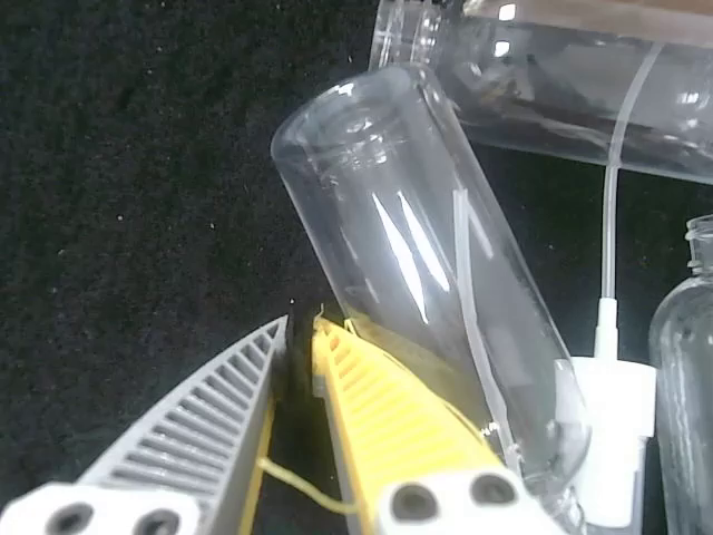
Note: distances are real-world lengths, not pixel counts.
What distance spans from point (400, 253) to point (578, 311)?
0.064 meters

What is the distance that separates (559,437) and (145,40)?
0.146 meters

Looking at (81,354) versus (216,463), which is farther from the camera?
(81,354)

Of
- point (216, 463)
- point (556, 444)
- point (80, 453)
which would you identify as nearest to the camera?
point (216, 463)

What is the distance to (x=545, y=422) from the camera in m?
0.107

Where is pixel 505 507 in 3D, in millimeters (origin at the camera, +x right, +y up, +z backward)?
(23, -36, -74)

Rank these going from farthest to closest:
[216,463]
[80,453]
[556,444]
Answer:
1. [80,453]
2. [556,444]
3. [216,463]

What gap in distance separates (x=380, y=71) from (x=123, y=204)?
0.252ft

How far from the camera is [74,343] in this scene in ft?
0.431

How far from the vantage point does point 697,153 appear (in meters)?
0.124

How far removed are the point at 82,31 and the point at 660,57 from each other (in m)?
0.148

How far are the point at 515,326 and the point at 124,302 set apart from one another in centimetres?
9.7

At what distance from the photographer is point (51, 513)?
0.069 m

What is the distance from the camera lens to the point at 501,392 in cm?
10.7

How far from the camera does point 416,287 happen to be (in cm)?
10.7

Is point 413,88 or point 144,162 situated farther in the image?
point 144,162

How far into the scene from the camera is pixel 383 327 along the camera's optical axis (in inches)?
4.41

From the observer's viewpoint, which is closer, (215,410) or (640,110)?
(215,410)

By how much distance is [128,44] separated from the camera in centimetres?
14.2

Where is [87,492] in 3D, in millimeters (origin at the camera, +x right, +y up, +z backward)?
(-37, -33, -73)

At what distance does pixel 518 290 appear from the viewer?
0.351ft

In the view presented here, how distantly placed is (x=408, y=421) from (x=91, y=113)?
0.115 meters

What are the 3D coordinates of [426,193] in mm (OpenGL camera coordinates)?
(17, 14, -106)
